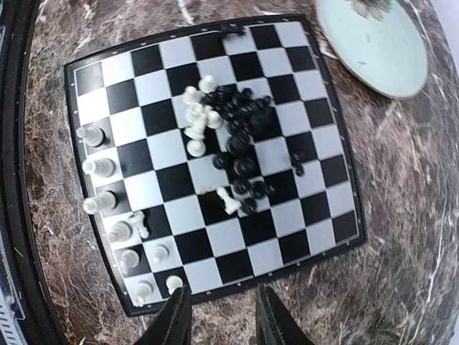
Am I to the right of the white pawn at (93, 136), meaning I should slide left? Yep.
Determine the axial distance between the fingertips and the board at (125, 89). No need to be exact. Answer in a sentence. Ignoring sideways offset, the board at (125, 89) is ahead of the fingertips along the gripper's pointing direction by 17 cm.
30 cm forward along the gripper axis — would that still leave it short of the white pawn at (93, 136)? Nope.
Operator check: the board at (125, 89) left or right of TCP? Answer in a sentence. With respect to the fingers, the board at (125, 89) is located on the left.
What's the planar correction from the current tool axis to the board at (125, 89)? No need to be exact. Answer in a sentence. To center the board at (125, 89) on the tool axis, the gripper moves 10 cm left and 7 cm up.
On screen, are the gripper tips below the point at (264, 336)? Nope.
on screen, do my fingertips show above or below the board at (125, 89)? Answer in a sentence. In the photo, the fingertips are below the board at (125, 89).
